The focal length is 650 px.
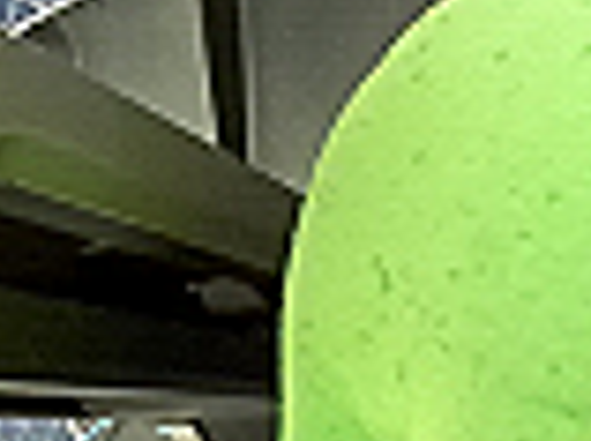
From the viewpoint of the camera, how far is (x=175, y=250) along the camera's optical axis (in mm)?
200

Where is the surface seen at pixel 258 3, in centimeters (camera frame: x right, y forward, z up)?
(-2.7, 52.6, 16.9)

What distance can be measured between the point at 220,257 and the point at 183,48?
33.4 centimetres

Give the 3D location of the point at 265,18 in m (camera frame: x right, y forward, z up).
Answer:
(-0.021, 0.520, 0.156)

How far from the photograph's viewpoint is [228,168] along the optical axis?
8.22 inches

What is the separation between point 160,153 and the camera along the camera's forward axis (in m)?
0.19

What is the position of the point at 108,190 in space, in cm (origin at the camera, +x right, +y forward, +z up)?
(-4.7, 17.6, 0.7)

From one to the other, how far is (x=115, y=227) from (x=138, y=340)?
3.6cm

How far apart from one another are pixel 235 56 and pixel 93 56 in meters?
0.12

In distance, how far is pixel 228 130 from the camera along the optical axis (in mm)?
494

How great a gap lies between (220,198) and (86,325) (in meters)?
0.05

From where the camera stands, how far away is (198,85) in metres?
0.50

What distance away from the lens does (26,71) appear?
15.7cm

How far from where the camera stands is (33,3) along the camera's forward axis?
0.99 meters

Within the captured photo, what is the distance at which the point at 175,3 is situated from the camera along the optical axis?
51.3cm

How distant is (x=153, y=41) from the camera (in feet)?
1.71
